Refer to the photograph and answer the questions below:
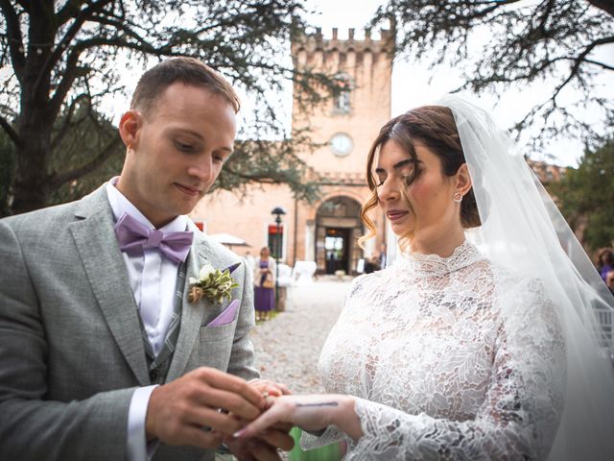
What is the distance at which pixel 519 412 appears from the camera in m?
1.53

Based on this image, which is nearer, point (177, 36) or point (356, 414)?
point (356, 414)

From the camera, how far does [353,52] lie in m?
29.6

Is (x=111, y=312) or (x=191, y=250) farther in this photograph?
(x=191, y=250)

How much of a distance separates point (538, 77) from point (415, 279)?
4.81 metres

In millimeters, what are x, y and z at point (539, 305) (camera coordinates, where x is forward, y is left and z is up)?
(1751, -927, -300)

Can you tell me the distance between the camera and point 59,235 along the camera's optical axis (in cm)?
161

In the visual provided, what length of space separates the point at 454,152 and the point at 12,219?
1.92 m

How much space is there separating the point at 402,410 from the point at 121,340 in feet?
3.71

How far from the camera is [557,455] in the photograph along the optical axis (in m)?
1.75

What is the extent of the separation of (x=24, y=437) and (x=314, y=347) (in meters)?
8.36

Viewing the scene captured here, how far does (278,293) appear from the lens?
1561 centimetres

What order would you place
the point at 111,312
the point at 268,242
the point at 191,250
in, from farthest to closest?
the point at 268,242 → the point at 191,250 → the point at 111,312

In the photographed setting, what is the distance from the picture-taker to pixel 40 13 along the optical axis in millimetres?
4996

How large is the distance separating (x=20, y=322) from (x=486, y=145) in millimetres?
2086

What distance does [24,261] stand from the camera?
1484 millimetres

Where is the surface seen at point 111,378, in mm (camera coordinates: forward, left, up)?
(1493, 663, -504)

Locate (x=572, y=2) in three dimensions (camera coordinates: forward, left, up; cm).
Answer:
(511, -308, 265)

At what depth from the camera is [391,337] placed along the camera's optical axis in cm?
205

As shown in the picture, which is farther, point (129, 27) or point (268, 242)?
point (268, 242)

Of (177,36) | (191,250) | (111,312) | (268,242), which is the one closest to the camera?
(111,312)

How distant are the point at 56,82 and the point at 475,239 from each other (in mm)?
6108

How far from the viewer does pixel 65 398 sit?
148 centimetres
